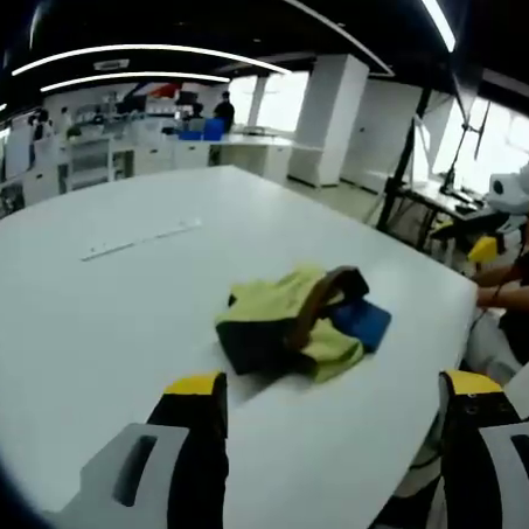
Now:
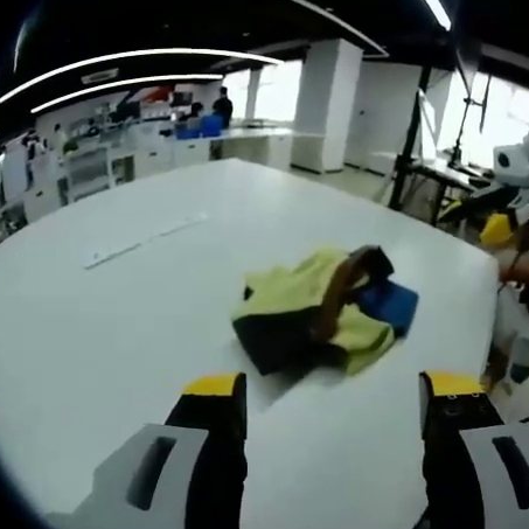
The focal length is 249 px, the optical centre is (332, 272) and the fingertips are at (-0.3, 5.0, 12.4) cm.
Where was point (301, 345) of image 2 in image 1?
[275, 352]
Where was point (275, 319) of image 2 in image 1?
[253, 326]
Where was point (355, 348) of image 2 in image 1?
[324, 359]
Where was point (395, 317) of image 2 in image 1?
[366, 333]
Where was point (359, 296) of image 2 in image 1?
[333, 311]
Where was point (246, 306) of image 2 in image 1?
[229, 312]
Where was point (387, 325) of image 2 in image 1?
[356, 340]
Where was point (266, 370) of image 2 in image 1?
[242, 372]
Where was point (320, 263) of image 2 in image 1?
[299, 279]
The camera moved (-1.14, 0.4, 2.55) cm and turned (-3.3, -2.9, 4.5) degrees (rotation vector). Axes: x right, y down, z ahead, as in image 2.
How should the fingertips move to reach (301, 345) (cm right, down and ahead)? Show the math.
Match in image 1: (275, 352)
Lens distortion: small
With the camera's turn undone = (275, 352) rotated by (3.3, 2.9, -4.5) degrees = (295, 339)
Parallax in x = 295 − 301 = -6 px, too small to triangulate
Depth ≈ 22.8 cm
Right of the camera ≈ -2.9 cm
Down from the camera ≈ 6.9 cm
Offset = (right, down, depth) − fingertips = (-2.9, 6.9, 22.8) − (-0.3, 5.0, 12.4) = (-2.6, 1.9, 10.4) cm
Between the fingers? no
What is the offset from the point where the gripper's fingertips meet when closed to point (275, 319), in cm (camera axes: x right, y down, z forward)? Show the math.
Match in image 1: (253, 326)
Lens distortion: small
With the camera's turn undone = (253, 326) rotated by (3.3, 2.9, -4.5) degrees = (271, 316)
Parallax in x = 271 − 275 = -4 px, too small to triangulate
Depth ≈ 23.5 cm
Right of the camera ≈ -5.6 cm
Down from the camera ≈ 4.6 cm
Offset = (right, down, depth) − fingertips = (-5.6, 4.6, 23.5) − (-0.3, 5.0, 12.4) = (-5.3, -0.4, 11.1) cm
Between the fingers? no
